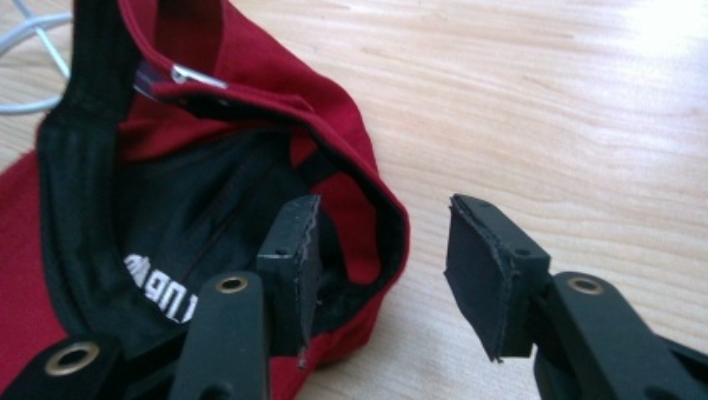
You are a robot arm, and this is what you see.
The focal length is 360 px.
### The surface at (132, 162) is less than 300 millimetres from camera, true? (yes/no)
Yes.

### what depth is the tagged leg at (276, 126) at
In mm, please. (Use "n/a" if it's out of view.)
n/a

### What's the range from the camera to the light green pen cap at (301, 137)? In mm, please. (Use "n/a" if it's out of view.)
n/a

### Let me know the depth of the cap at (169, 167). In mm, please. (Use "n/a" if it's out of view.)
207 millimetres.

